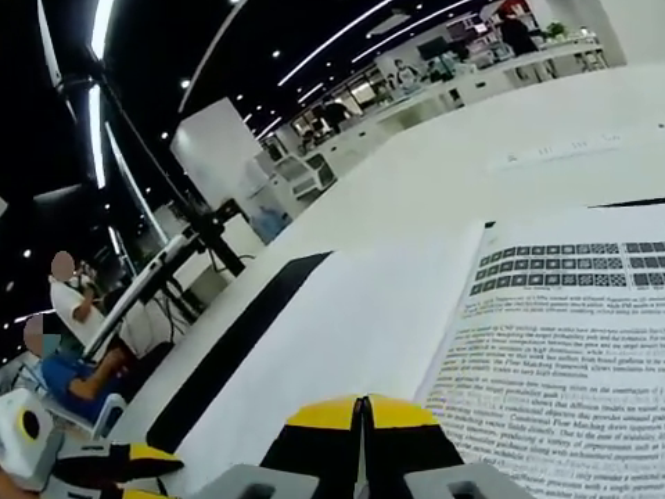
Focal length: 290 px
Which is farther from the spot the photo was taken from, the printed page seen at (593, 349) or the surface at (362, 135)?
the surface at (362, 135)

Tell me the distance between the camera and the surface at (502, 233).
Estimated at 175 mm.

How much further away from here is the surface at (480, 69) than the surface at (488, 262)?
Roughly 2112 mm farther from the camera.

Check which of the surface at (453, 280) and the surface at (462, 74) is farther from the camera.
That would be the surface at (462, 74).

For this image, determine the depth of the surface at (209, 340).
371 mm or so.

